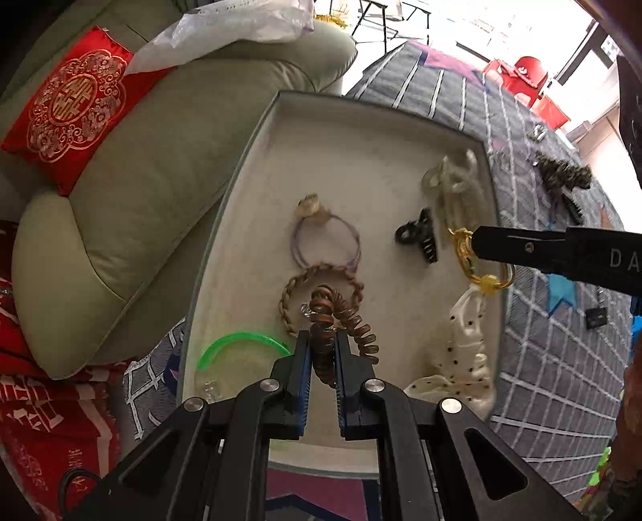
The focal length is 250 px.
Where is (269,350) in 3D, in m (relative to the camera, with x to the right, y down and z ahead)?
(-0.036, 0.051, 0.155)

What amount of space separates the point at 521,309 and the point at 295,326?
20.8 centimetres

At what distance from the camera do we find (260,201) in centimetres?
18.3

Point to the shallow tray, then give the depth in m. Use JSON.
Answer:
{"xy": [361, 132], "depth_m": 0.205}

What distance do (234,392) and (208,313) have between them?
0.190ft

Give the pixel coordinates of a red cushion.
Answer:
(70,108)

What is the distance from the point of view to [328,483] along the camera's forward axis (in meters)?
0.14

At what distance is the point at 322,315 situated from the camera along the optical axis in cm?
11.5

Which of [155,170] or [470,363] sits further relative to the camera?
[155,170]

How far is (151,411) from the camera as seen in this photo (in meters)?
0.14

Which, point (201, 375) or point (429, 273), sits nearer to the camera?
point (201, 375)

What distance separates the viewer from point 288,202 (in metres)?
0.18

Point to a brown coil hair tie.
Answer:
(341, 317)

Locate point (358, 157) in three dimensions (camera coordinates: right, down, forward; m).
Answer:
(0.030, -0.102, 0.198)

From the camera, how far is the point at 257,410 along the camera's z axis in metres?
0.07

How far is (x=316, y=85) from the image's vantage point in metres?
0.40

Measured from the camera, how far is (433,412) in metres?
0.07

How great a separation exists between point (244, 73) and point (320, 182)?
0.38 m

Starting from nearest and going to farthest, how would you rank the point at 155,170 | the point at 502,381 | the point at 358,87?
the point at 502,381, the point at 358,87, the point at 155,170

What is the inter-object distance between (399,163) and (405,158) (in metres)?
0.01

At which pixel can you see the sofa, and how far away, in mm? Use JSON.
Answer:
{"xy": [169, 180], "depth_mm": 303}
